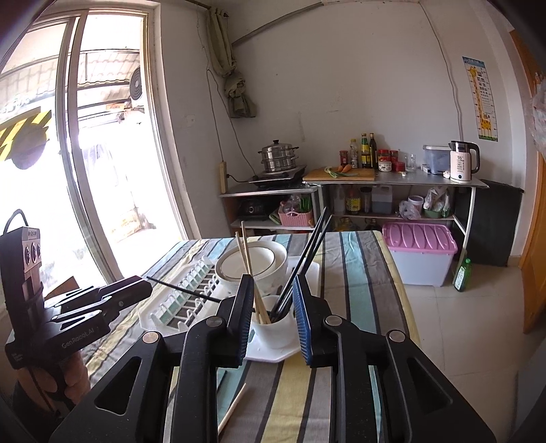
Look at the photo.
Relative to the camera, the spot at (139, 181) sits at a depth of 2.68 m.
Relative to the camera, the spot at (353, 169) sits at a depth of 1.33 m.
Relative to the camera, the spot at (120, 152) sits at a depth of 2.23 m.
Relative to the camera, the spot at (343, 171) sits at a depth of 1.23 m.
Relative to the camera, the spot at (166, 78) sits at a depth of 0.97 m.
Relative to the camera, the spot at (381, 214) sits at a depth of 1.39 m.
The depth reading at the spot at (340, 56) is 1.13 m.
